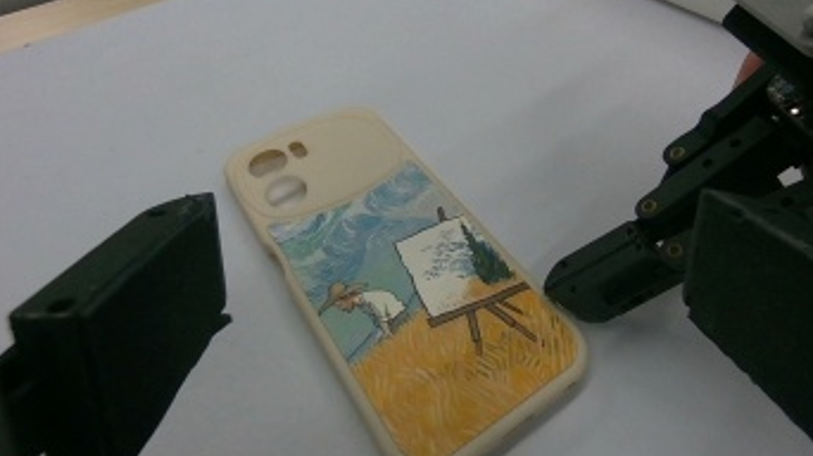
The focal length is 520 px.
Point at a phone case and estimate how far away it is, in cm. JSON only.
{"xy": [452, 347], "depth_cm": 17.8}
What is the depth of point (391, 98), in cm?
28.9
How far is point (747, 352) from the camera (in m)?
0.076
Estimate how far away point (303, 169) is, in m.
0.242
